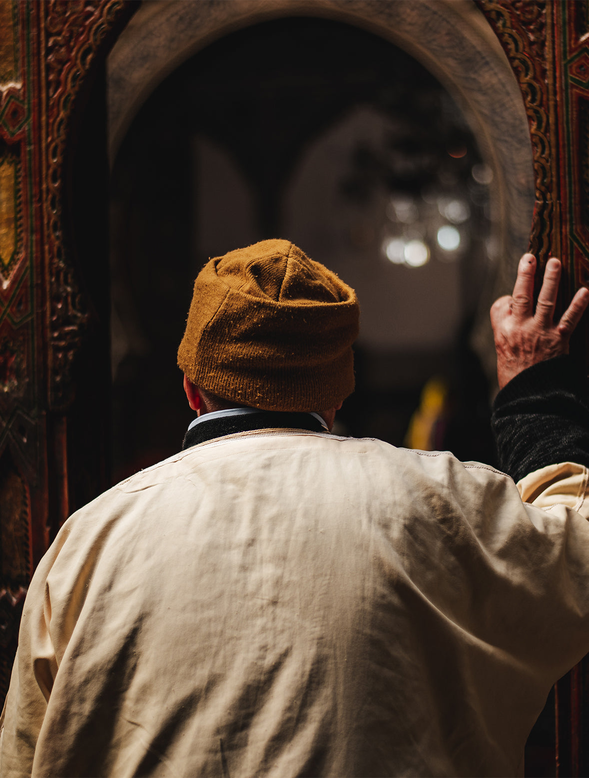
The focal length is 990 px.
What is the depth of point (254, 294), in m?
1.14
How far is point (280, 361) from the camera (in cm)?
113.9
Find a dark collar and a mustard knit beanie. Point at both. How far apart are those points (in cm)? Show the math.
Dark collar: pixel (249, 425), depth ≈ 115.9 cm
Mustard knit beanie: pixel (272, 330), depth ≈ 113.3 cm
Gap in the image plane ≈ 11.2 cm
Depth gap = 115.9 - 113.3 = 2.6 cm
Straight-line distance = √(gap in the image plane² + depth gap²) = √(11.2² + 2.6²) = 11.5 cm
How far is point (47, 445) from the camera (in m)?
1.56
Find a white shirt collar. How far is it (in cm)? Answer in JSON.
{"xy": [238, 412], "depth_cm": 116.5}
